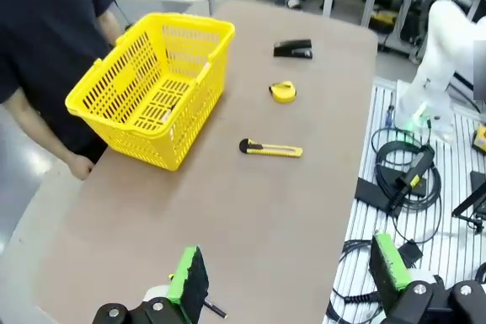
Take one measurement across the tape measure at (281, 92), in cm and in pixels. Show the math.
Real size ≈ 6.3 cm
Edges: (272, 95), (295, 89)
Size in the image = √((295 − 272)² + (95 − 89)²) = 24 px
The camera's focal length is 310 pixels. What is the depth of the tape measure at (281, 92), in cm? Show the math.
Distance from the camera = focal length × real size / size in the image = 310 × 6.3 / 24 = 81.4 cm
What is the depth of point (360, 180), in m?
0.819
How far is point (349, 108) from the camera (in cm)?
78.8
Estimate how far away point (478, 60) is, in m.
0.628
